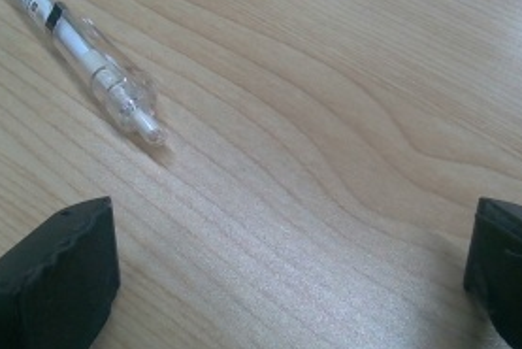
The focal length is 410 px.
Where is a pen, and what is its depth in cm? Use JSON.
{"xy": [115, 82], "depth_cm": 11.8}
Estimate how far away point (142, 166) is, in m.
0.117
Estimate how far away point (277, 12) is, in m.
0.146
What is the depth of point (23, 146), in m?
0.121
